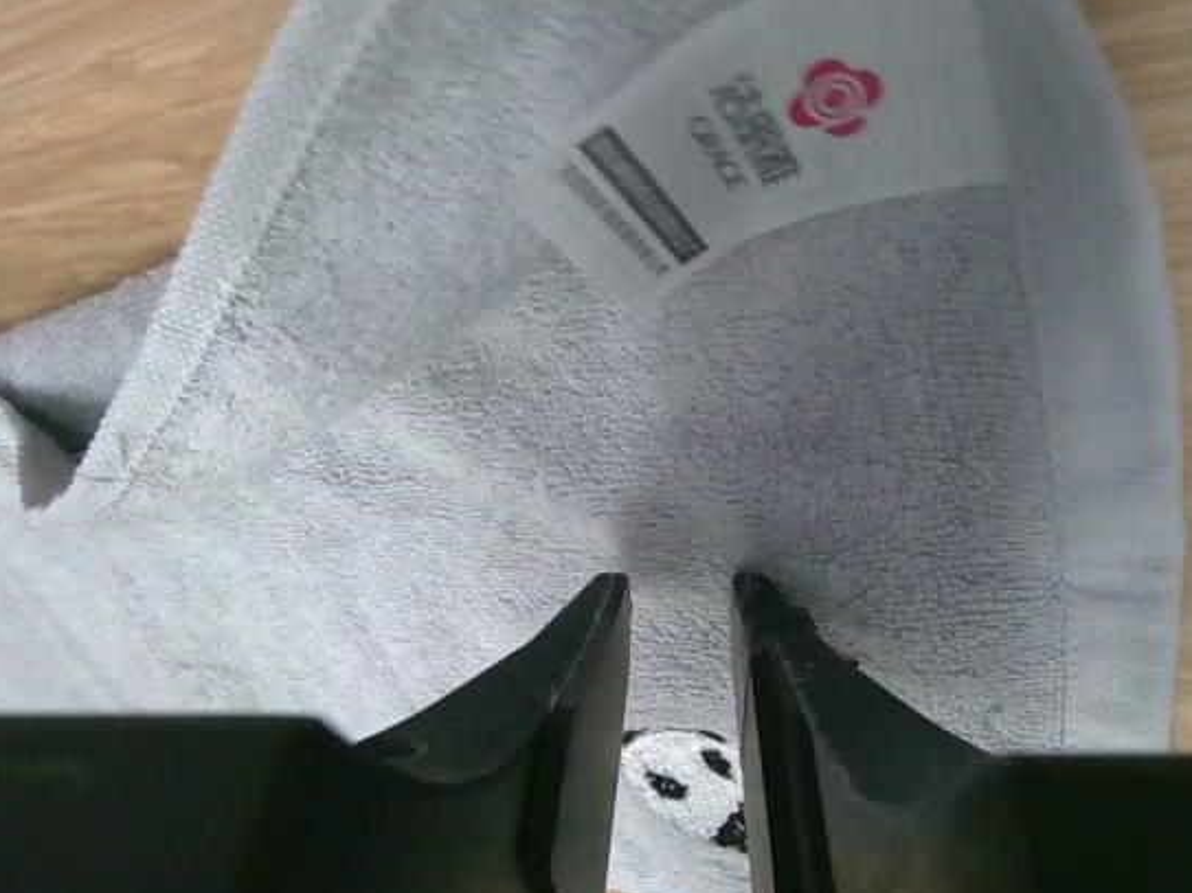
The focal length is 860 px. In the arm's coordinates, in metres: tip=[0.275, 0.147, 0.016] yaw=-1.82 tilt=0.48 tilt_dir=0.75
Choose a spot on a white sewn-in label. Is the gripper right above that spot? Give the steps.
White sewn-in label: pixel (835, 91)
Going straight down, the gripper lands at: (683, 581)
Error right in the image ≈ 0.020 m
Error up in the image ≈ 0.081 m
Image right, in the arm's axes = (cos(yaw), sin(yaw)) = (cos(-1.82), sin(-1.82)) = (-0.247, -0.969)
Image up, in the arm's axes = (-sin(yaw), cos(yaw)) = (0.969, -0.247)
Move = error right * image right + error up * image up = 0.020 * (-0.247, -0.969) + 0.081 * (0.969, -0.247) = (0.074, -0.039) m
Goal = tip + move = (0.275, 0.147) + (0.074, -0.039) = (0.349, 0.108) m
Length of the move = sqrt(0.074^2 + (-0.039)^2) = 0.084 m
Lined up (within 0.02 m)? 0.084 >= 0.02, so no
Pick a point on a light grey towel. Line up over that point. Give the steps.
Light grey towel: pixel (376, 428)
Going straight down, the gripper lands at: (683, 581)
Error right in the image ≈ -0.060 m
Error up in the image ≈ 0.018 m
Image right, in the arm's axes = (cos(yaw), sin(yaw)) = (cos(-1.82), sin(-1.82)) = (-0.247, -0.969)
Image up, in the arm's axes = (-sin(yaw), cos(yaw)) = (0.969, -0.247)
Move = error right * image right + error up * image up = -0.060 * (-0.247, -0.969) + 0.018 * (0.969, -0.247) = (0.032, 0.054) m
Goal = tip + move = (0.275, 0.147) + (0.032, 0.054) = (0.307, 0.201) m
Length of the move = sqrt(0.032^2 + 0.054^2) = 0.063 m
Lined up before moving (within 0.02 m)? 0.063 >= 0.02, so no
